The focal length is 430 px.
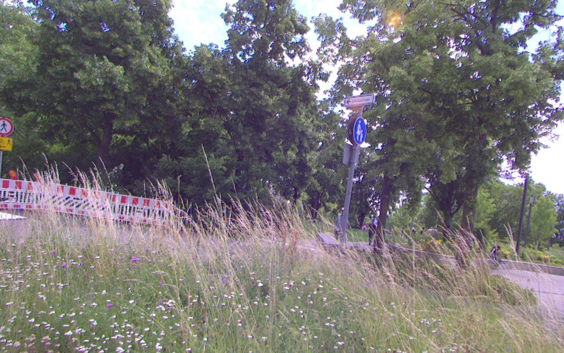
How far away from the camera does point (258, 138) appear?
1912 cm

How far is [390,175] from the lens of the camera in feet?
47.4

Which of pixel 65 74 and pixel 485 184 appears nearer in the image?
pixel 485 184

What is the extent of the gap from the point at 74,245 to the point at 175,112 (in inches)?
542

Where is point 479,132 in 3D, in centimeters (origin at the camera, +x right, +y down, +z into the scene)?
(552, -117, 1205)

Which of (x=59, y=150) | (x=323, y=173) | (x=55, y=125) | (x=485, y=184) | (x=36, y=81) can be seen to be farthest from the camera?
(x=323, y=173)

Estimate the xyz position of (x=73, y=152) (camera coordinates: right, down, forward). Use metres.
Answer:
(-10.73, -1.17, 22.70)

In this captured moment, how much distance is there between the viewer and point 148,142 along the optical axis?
20.4 meters

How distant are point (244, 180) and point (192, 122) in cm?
503

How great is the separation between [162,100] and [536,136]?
534 inches

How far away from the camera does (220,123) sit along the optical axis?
1720 centimetres

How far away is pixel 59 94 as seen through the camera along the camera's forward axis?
16.2 meters

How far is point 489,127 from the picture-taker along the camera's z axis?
39.7 ft

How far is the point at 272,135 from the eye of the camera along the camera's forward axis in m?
18.5

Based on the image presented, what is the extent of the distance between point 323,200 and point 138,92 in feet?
109

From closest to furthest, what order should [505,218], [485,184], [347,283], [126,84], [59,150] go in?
[347,283] < [485,184] < [126,84] < [59,150] < [505,218]

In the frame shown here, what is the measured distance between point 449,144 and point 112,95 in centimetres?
1175

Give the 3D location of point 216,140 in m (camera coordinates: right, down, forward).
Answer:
(-2.58, -1.34, 17.30)

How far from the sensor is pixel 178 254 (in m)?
5.04

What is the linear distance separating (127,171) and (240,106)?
6622mm

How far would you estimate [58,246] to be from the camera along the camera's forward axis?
4.98 meters

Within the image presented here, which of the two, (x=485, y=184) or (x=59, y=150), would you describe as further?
(x=59, y=150)

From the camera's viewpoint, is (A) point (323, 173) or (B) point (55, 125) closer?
(B) point (55, 125)
